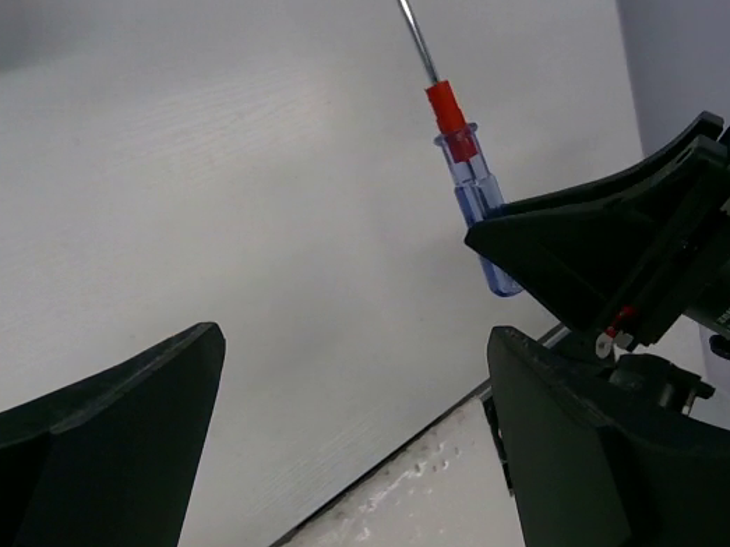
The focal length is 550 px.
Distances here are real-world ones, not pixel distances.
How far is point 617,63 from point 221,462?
0.57m

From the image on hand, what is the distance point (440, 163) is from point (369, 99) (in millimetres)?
86

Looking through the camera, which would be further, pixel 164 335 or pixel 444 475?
pixel 444 475

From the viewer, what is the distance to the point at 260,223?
15.14 inches

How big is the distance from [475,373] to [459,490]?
4.42 inches

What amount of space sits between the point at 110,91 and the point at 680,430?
13.55 inches

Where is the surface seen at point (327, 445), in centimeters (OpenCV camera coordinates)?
(-2.9, 13.6, 43.0)

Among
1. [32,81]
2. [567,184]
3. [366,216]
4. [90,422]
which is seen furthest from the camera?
[567,184]

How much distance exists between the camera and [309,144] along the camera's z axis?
400mm

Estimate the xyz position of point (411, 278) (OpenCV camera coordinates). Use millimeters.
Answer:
(39, 4, 461)

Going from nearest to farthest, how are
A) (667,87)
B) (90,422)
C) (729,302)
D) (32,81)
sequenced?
1. (90,422)
2. (729,302)
3. (32,81)
4. (667,87)

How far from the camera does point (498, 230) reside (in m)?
0.27

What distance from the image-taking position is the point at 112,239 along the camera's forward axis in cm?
33.4

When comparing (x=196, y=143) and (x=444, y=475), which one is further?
(x=444, y=475)

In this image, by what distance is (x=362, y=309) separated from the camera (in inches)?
17.20

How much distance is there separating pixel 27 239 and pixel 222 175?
0.398ft

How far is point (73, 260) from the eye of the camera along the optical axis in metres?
0.32

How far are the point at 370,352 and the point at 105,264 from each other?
209mm

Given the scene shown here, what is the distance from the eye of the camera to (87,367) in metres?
0.33

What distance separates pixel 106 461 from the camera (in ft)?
0.29

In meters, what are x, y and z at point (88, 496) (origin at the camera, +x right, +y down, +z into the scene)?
(-0.042, 0.034, 0.083)

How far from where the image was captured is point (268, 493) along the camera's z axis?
0.41m

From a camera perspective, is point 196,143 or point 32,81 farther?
point 196,143
